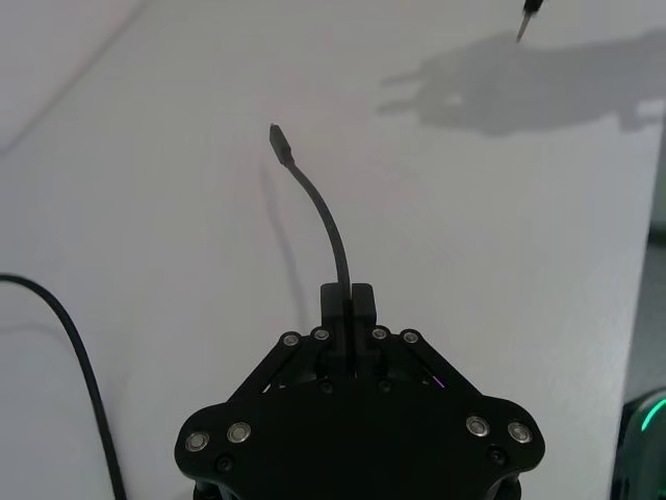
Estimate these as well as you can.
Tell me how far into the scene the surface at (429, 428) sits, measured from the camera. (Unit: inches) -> 3.9 in
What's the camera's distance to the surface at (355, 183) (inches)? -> 10.5 in
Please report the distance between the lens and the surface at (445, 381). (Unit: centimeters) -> 12.8 cm
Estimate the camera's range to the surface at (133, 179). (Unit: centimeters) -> 32.3 cm
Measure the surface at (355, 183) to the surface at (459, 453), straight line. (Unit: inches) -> 7.7 in
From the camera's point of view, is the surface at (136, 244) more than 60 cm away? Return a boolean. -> false
